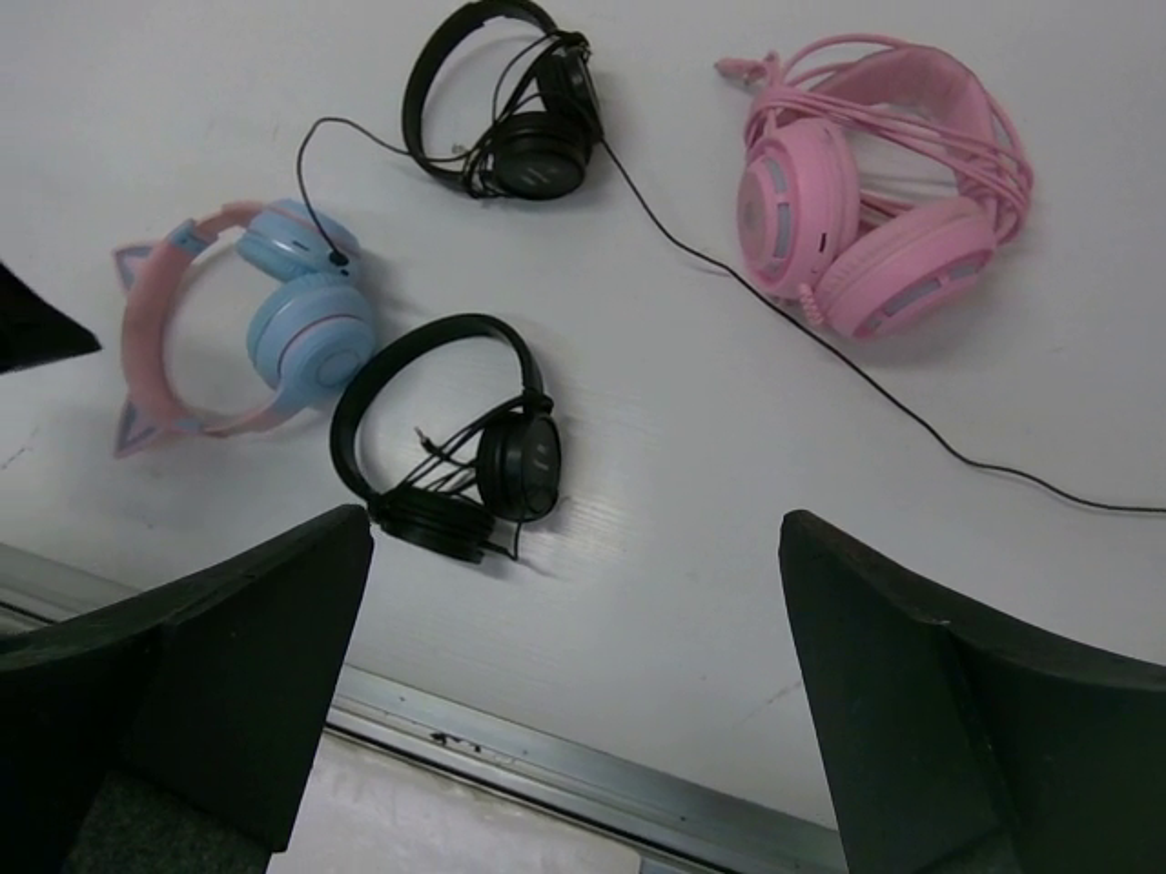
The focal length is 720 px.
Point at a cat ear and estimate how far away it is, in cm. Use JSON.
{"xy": [139, 432], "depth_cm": 51.6}
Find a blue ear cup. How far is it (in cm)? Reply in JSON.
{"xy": [281, 241], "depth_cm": 47.3}
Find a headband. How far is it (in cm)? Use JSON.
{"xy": [450, 328], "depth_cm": 51.1}
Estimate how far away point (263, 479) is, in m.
0.52
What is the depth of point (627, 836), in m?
0.42
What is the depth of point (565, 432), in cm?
48.9
